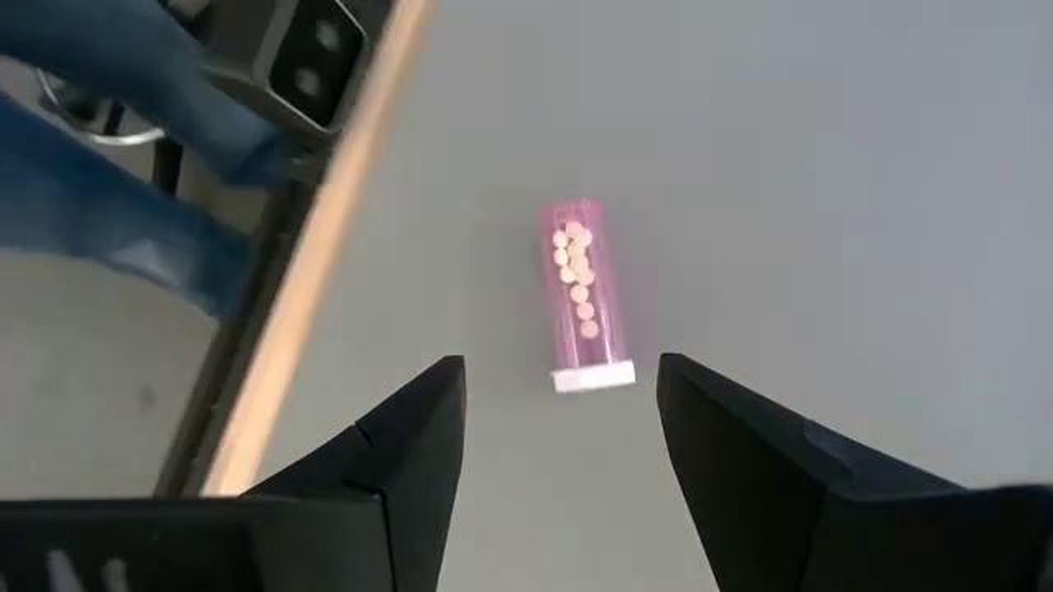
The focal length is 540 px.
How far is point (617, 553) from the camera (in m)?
0.190
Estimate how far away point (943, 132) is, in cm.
18.8
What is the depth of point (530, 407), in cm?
20.0
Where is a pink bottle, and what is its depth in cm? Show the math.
Pixel: (594, 364)
Edge pixels: (567, 203), (596, 389)
Apparent span = √((596 − 567)² + (389 − 203)²) = 188 px
Physical span ≈ 7.0 cm
Depth = focal length × physical span ÷ apparent span = 540 × 7.0 ÷ 188 = 20.1 cm
